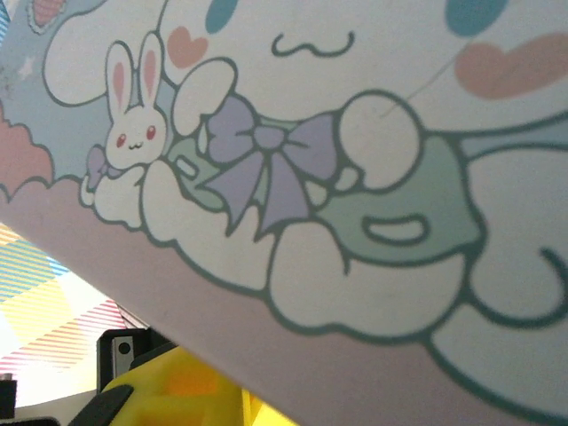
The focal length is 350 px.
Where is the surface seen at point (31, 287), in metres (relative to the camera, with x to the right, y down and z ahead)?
(-0.424, 0.126, 0.590)

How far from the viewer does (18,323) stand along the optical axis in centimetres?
58.1

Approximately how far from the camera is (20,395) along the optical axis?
23.44 inches

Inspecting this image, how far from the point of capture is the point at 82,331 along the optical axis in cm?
65.6

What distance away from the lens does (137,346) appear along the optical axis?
18.1cm

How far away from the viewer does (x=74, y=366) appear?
652 millimetres

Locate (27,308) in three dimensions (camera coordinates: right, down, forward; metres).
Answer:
(-0.430, 0.160, 0.588)

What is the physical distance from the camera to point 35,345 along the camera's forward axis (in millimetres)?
603

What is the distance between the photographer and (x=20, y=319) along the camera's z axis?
583 millimetres

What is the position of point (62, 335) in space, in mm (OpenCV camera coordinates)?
(-398, 223, 632)

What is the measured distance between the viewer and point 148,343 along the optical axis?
0.612 feet

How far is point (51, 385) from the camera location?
2.059ft
